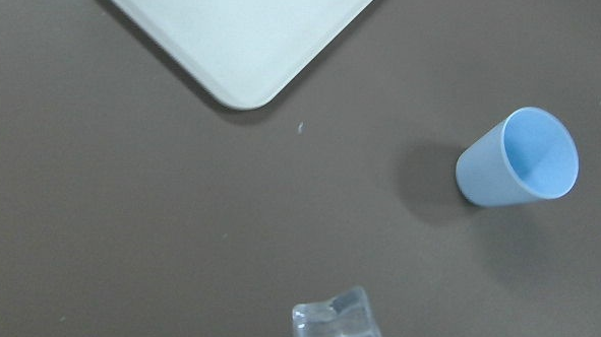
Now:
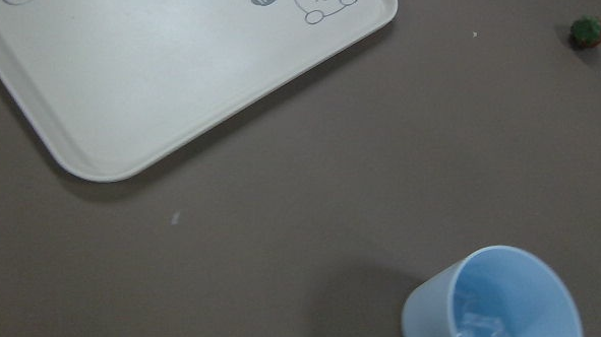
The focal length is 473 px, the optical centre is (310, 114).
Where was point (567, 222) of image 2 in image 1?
hidden
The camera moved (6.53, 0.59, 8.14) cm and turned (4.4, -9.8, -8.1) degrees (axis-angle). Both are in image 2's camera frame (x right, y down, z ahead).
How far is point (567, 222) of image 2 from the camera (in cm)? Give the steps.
Match in image 1: hidden, so can't triangulate
Estimated depth ~ 37.1 cm
